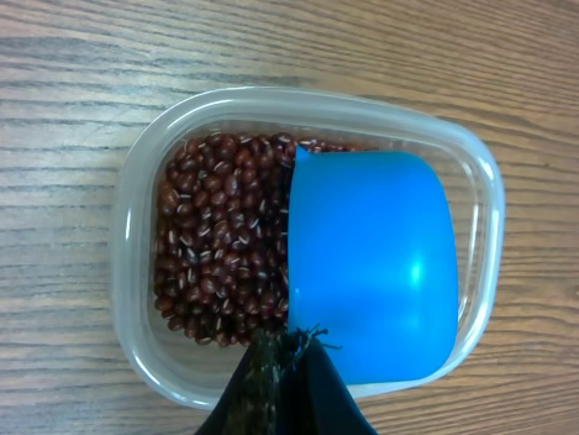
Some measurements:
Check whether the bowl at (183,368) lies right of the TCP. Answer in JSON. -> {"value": false}
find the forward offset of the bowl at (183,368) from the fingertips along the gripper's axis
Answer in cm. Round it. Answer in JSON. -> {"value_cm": 3}
